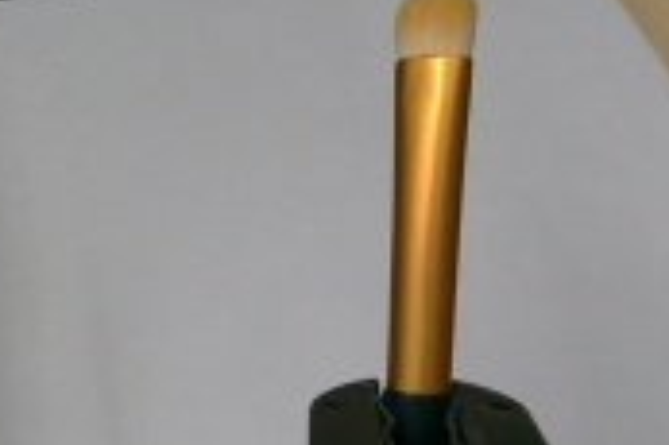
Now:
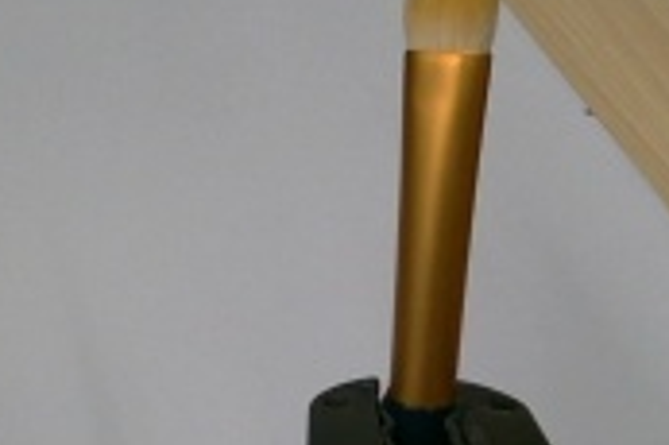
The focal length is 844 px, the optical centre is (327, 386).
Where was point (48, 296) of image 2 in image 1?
[236, 288]
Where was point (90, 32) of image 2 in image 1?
[277, 52]
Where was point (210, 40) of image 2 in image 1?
[385, 69]
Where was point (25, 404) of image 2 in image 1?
[214, 382]
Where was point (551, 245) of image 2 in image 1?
out of view
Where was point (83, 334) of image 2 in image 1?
[266, 325]
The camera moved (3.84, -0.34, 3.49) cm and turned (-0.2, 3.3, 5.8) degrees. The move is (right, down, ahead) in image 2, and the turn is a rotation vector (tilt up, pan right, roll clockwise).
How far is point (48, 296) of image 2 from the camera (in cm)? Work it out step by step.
Match in image 1: (236, 288)
Lens distortion: small
With the camera's turn undone = (236, 288) rotated by (0.2, -3.3, -5.8) degrees = (177, 296)
Parallax in x = 177 - 48 = 129 px
Pixels from centre = 177 - 327 = -150 px
Depth = (focal length * move right - pixels from centre * move ahead) / parallax = (844 * 3.84 - (-150) * 3.49) / 129 = (3240.96 - (-523.5)) / 129 = 3764.46 / 129 = 29.2 cm
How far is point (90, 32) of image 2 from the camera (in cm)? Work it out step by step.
Match in image 1: (277, 52)
Lens distortion: small
With the camera's turn undone = (277, 52) rotated by (0.2, -3.3, -5.8) degrees = (194, 56)
Parallax in x = 194 - 90 = 104 px
Pixels from centre = 194 - 327 = -133 px
Depth = (focal length * move right - pixels from centre * move ahead) / parallax = (844 * 3.84 - (-133) * 3.49) / 104 = (3240.96 - (-464.17)) / 104 = 3705.13 / 104 = 35.6 cm
